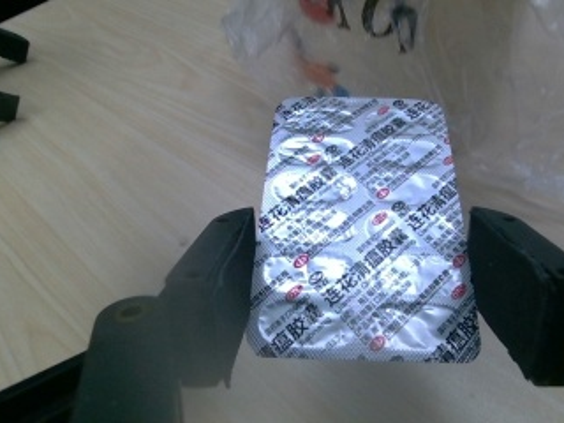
Q1. Judging by the image, how wide do you think the silver blister pack is? Round it.
A1. 2 inches.

Q2. How far off is the silver blister pack from whoever took this picture? Round it.
A2. 3 inches.

